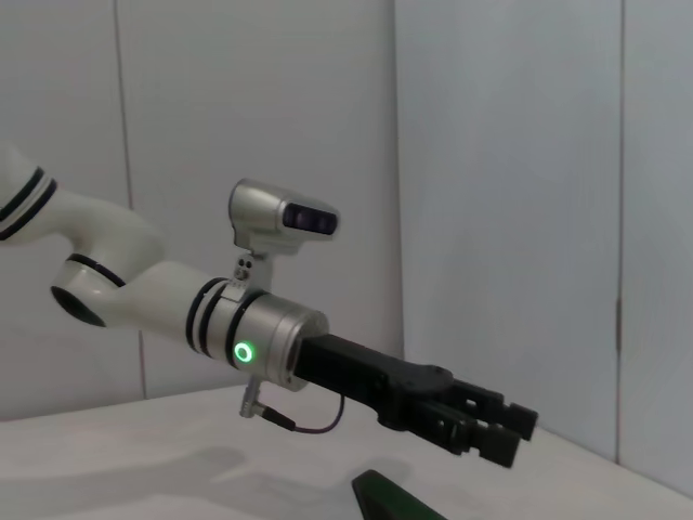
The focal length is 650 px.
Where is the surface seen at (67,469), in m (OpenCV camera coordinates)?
(-0.264, 0.191, 0.610)

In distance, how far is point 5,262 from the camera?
2.350 feet

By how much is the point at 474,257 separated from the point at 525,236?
0.095 m

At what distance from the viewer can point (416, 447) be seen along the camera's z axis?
2.114 feet

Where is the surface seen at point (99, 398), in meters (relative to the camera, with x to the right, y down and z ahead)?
(-0.303, 0.162, 0.786)

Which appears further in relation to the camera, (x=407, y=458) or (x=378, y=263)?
(x=378, y=263)

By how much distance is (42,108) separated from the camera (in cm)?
72.3

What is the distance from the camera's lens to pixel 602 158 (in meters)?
0.612

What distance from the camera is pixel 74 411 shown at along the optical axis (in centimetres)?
77.1

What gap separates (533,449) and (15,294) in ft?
1.878

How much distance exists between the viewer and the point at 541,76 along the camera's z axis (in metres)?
0.671

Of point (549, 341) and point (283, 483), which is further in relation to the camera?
point (549, 341)

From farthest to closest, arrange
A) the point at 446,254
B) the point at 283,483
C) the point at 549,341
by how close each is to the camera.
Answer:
the point at 446,254 > the point at 549,341 > the point at 283,483

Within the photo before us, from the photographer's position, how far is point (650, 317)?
0.584 m

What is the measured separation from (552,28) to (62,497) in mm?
619

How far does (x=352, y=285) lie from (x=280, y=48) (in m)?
0.331

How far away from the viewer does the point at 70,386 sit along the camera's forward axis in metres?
0.769

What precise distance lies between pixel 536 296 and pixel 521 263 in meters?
0.041

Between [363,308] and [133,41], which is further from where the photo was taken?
[363,308]

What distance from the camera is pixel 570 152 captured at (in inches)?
25.40

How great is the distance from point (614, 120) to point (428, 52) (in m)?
0.315

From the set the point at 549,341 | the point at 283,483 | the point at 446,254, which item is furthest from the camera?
the point at 446,254

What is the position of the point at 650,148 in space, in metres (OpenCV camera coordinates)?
(0.255, -0.097, 0.569)
